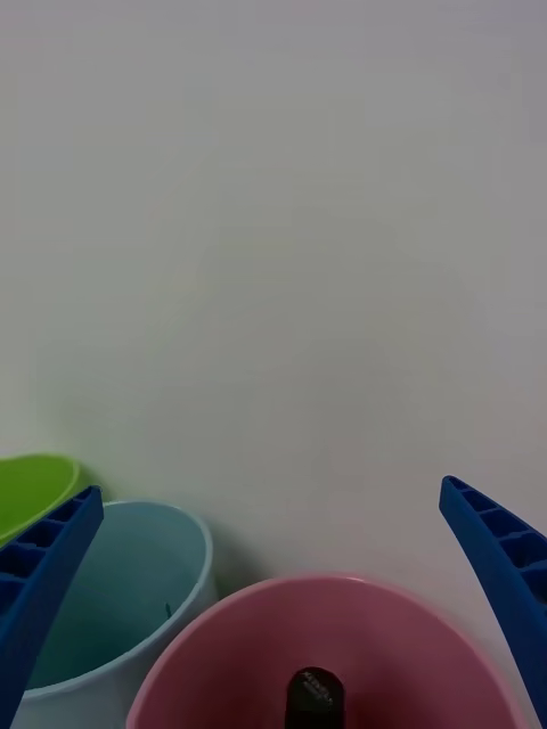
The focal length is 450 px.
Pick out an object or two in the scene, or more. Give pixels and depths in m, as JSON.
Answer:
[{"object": "pink bin", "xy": [329, 639], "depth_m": 0.266}]

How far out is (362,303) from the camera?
0.790 ft

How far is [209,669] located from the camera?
9.55 inches

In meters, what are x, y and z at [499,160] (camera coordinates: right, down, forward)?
(0.098, -0.089, 0.189)

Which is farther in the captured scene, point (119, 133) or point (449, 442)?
point (119, 133)

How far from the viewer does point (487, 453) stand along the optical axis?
9.04 inches

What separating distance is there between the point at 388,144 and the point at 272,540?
0.896ft

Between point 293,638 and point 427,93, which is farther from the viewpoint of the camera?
point 293,638

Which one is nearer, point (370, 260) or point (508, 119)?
point (508, 119)

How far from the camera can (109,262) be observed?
33.8cm

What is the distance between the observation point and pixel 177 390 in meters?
0.34

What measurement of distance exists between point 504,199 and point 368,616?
0.23 m

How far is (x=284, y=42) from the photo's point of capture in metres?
0.22

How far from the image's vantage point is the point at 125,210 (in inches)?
12.31

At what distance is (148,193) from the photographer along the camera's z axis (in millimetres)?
297

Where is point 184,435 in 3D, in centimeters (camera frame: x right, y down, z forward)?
(-6.7, 5.3, 35.5)

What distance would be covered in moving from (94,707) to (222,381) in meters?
0.19

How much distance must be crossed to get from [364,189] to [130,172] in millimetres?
167
